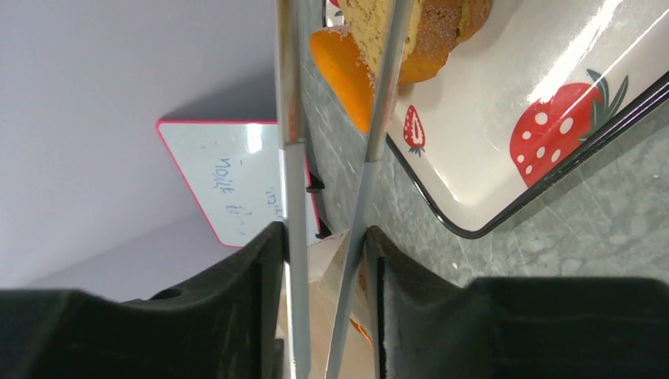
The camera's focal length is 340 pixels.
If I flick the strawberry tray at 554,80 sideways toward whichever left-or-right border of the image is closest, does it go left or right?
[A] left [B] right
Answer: [B]
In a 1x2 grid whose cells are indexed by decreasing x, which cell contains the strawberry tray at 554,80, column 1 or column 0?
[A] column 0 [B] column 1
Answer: [A]
